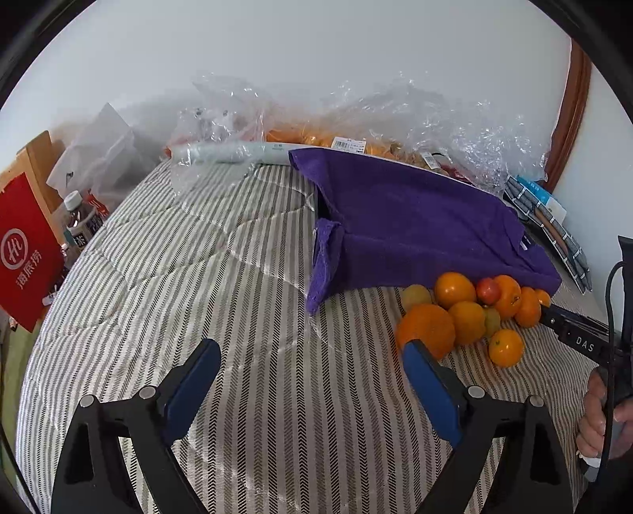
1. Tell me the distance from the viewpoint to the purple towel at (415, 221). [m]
around 0.264 m
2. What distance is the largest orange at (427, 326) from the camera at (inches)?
around 5.3 in
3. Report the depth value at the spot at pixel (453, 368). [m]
around 0.145 m
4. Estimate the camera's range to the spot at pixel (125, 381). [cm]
around 10.8 cm
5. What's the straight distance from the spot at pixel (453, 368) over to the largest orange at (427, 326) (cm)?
around 4.8 cm
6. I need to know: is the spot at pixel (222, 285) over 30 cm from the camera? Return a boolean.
false
